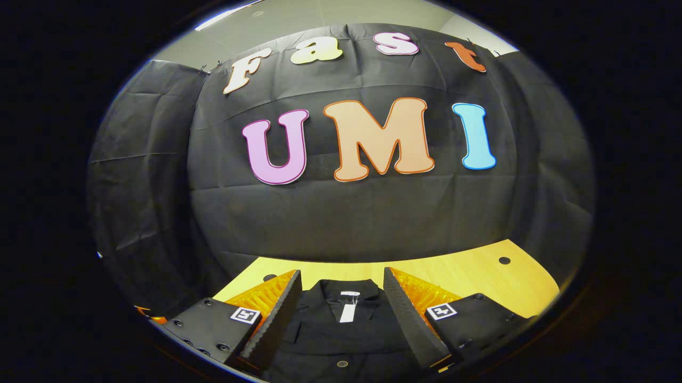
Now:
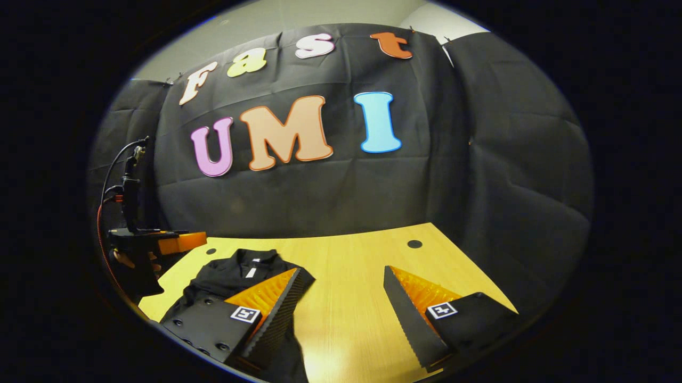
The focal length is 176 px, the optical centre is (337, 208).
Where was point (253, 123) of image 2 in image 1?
[342, 120]
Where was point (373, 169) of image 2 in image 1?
[471, 186]
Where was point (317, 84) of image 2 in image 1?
[413, 85]
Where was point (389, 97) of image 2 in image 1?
[482, 110]
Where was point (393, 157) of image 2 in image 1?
[488, 175]
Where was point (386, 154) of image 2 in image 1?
[483, 171]
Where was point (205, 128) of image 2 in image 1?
[266, 122]
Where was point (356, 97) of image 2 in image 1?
[454, 106]
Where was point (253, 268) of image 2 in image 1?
[348, 304]
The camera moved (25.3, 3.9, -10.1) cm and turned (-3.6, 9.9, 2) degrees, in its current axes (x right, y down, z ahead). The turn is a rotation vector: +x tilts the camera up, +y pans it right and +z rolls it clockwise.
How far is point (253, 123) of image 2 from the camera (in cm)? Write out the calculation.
Same point in image 1: (342, 120)
Lens distortion: too large to triangulate
Estimated depth ≈ 58.6 cm
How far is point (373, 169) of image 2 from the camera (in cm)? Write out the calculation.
Same point in image 1: (471, 186)
Lens distortion: too large to triangulate
Estimated depth ≈ 67.4 cm
